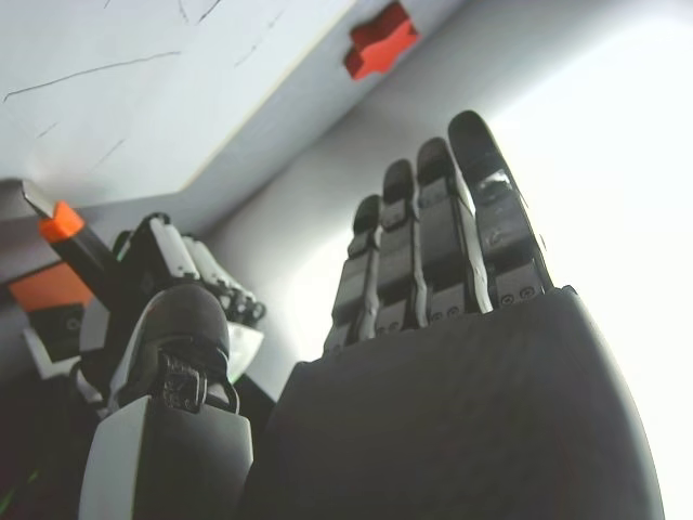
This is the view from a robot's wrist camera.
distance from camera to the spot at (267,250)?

419 mm

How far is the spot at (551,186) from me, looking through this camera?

346 mm

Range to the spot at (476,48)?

326 mm

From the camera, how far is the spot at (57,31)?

114 mm

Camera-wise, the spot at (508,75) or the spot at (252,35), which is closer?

the spot at (252,35)

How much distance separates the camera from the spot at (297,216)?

401 mm

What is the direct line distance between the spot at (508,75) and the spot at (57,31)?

331 mm

